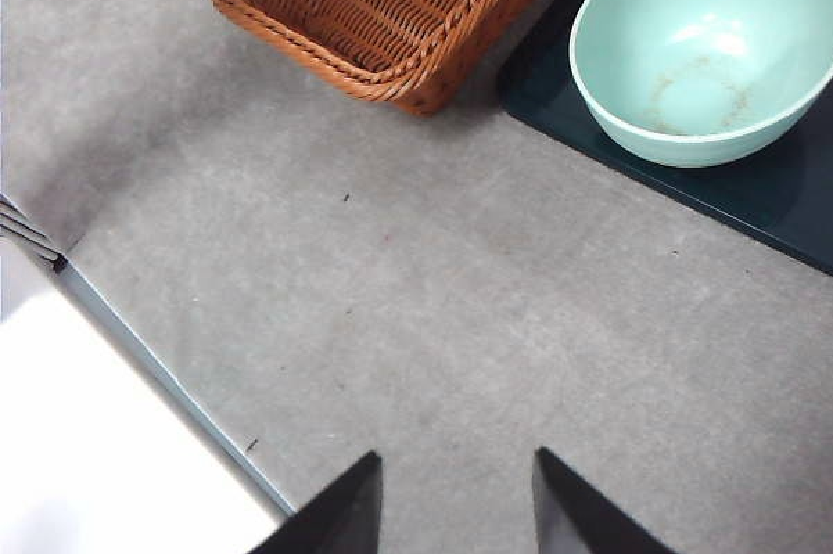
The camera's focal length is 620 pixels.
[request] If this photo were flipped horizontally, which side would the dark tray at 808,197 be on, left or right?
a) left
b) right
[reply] a) left
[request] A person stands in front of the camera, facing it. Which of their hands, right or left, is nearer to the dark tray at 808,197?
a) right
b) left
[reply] b) left
